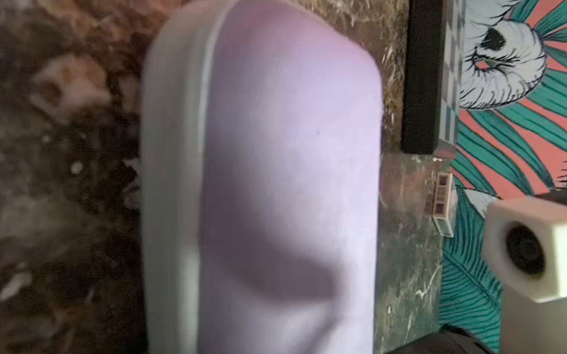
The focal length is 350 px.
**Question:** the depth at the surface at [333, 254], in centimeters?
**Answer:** The depth is 10.4 centimeters.

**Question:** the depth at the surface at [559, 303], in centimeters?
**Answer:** The depth is 13.9 centimeters.

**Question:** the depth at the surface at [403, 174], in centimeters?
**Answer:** The depth is 33.6 centimeters.

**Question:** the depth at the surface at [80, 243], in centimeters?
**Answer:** The depth is 7.9 centimeters.

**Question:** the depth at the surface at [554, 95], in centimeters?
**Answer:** The depth is 60.7 centimeters.

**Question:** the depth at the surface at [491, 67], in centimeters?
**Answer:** The depth is 65.9 centimeters.

